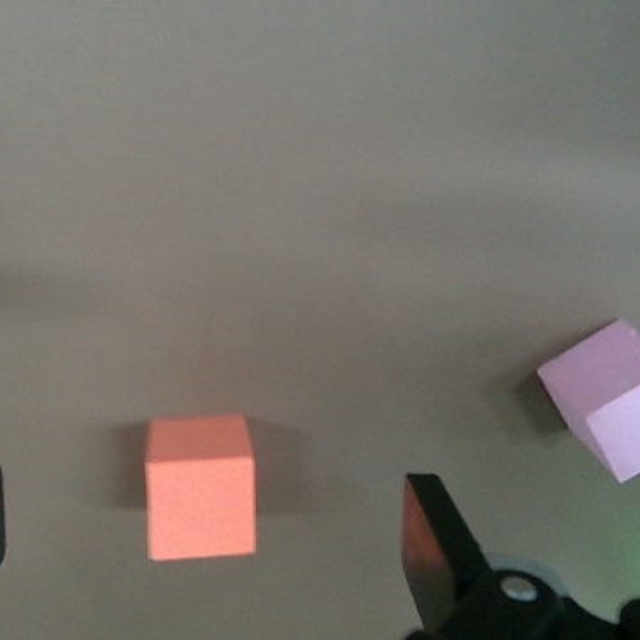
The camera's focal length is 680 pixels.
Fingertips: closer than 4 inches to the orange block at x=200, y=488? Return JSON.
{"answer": false}
